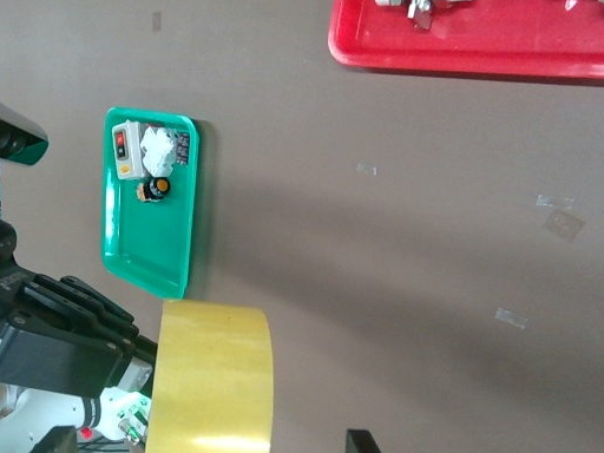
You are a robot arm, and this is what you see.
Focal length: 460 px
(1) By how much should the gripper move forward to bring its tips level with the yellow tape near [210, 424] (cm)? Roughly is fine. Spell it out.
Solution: Five centimetres
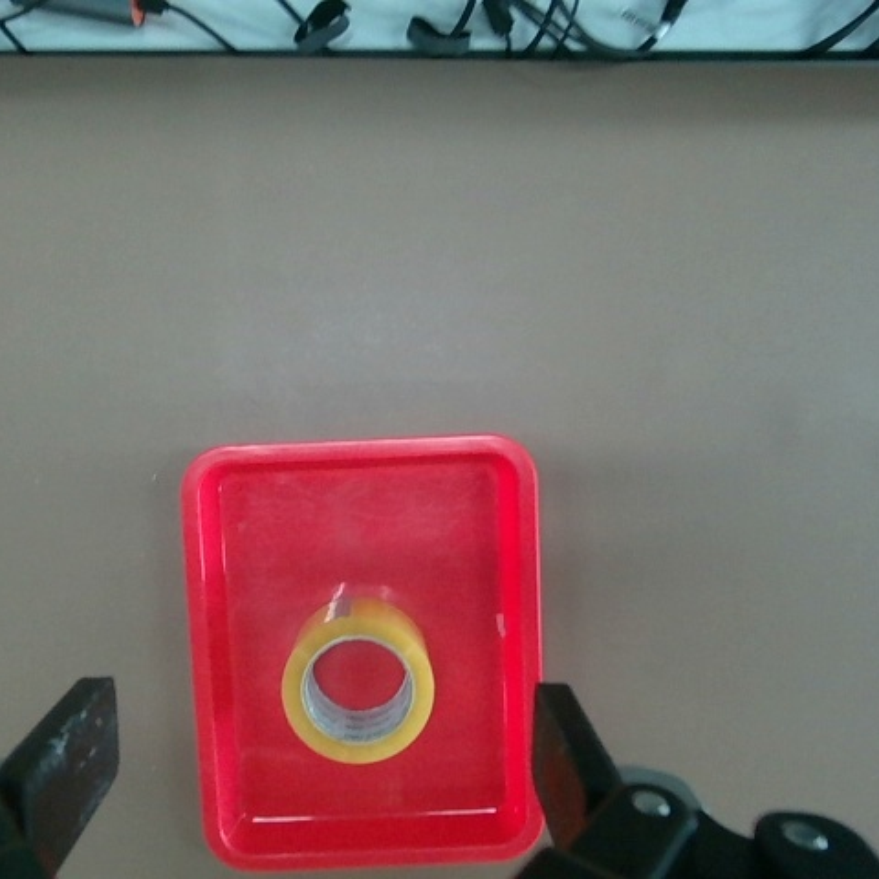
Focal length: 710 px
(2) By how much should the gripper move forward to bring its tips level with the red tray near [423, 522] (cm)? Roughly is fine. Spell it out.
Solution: Thirty-nine centimetres
